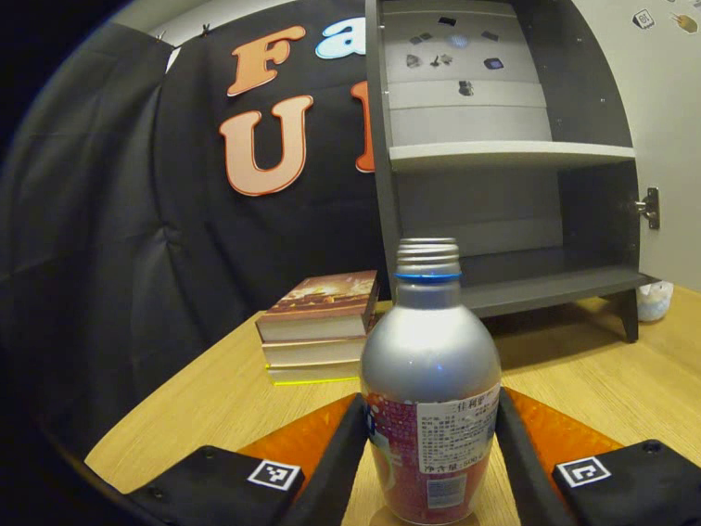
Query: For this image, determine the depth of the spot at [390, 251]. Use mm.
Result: around 323 mm
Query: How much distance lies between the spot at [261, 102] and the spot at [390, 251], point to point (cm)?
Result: around 81 cm
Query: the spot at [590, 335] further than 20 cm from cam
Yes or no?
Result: yes
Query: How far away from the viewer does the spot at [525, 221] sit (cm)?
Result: around 53 cm
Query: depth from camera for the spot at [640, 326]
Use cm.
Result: around 32 cm
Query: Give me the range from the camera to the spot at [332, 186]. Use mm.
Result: around 787 mm
